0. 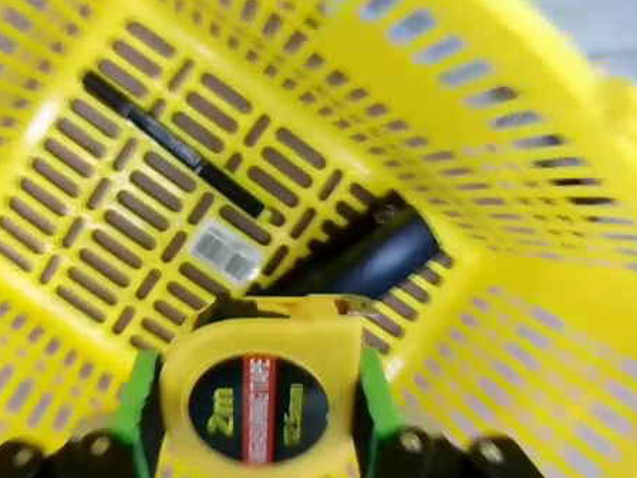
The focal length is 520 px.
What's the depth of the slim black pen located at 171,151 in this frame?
27.4 cm from the camera.
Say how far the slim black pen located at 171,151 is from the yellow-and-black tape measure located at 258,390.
approx 18.6 cm
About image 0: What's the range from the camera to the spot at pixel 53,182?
It's 26.9 cm away.
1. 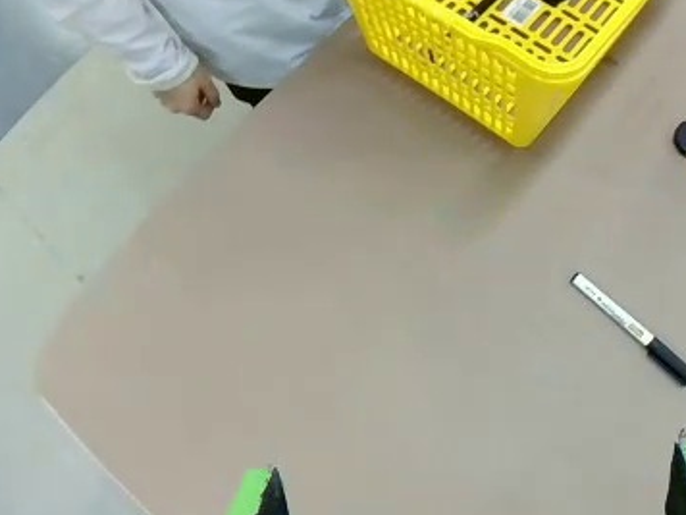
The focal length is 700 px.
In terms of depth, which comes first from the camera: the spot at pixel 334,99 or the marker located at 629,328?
The marker located at 629,328 is closest.
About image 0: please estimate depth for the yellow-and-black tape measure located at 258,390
About 12.2 cm.
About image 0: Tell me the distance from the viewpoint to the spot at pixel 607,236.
Approximately 19.2 cm.
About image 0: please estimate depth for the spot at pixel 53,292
The camera is 27.8 cm from the spot at pixel 53,292.
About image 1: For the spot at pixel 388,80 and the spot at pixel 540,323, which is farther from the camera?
The spot at pixel 388,80 is more distant.
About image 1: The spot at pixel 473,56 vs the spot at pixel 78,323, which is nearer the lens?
The spot at pixel 473,56 is closer.
